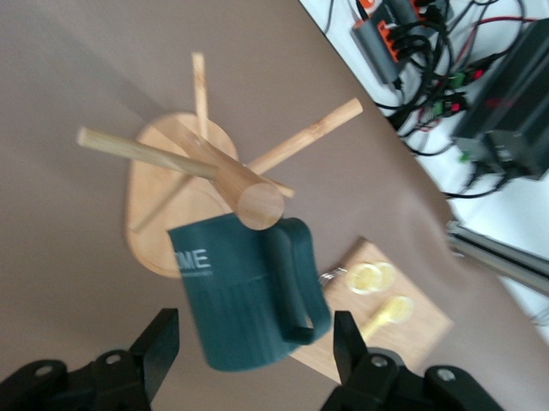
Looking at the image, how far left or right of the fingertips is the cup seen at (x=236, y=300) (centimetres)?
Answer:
left: 1.4
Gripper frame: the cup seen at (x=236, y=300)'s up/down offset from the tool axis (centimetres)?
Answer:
up: 0.5
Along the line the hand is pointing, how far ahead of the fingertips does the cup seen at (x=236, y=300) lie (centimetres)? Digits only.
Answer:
3.3
